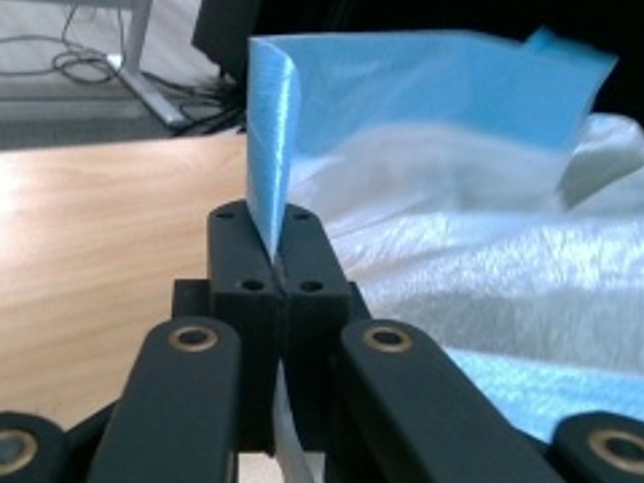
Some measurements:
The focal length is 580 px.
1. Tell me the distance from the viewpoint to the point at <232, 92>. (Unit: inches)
approximately 88.8 in
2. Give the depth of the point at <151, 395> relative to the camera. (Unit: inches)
approximately 2.4 in
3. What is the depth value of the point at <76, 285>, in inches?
approximately 13.7 in
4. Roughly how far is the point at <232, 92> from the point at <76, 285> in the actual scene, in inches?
approximately 79.2 in
